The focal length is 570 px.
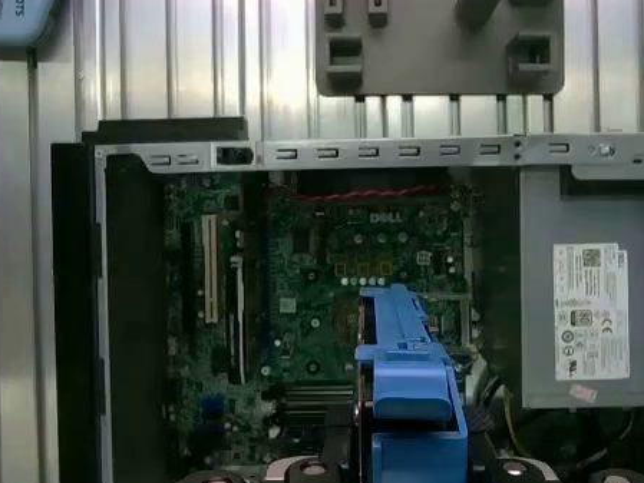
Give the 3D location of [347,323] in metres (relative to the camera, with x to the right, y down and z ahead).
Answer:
(0.022, 0.066, 0.469)

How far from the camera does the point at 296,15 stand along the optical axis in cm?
47.8

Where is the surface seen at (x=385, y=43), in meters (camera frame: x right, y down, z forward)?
(0.053, -0.166, 0.467)

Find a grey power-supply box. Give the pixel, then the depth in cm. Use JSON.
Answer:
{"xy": [594, 307], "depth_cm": 31.5}

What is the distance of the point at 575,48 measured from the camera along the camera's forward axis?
461mm

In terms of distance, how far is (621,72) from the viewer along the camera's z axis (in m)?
0.459

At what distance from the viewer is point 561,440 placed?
467 mm

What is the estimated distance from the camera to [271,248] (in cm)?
47.2

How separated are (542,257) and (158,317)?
29.0 cm

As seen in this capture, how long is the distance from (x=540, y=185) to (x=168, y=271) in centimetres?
30.4

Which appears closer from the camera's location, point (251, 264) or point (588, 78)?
point (251, 264)

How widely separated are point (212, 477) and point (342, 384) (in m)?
0.369

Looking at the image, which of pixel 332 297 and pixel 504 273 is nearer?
pixel 504 273

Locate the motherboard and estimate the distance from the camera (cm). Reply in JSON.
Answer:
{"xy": [326, 278], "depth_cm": 46.9}

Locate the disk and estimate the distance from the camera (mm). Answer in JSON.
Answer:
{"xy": [410, 422], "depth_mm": 129}

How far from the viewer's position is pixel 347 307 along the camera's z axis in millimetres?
468

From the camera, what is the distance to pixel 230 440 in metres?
0.480

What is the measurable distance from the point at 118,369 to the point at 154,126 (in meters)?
0.144

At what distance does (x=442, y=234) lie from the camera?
1.504 feet
